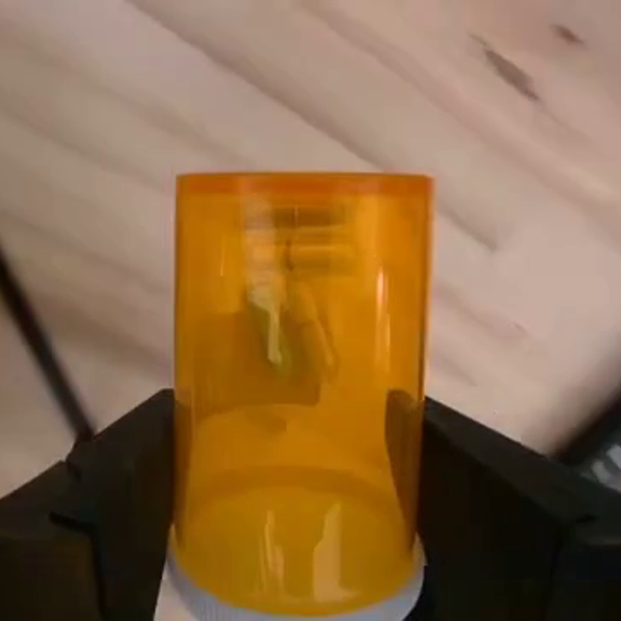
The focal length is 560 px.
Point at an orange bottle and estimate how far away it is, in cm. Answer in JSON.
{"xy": [301, 370], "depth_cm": 8.2}
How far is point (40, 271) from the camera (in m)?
0.241
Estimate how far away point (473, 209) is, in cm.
22.4
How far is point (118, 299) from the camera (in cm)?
24.6
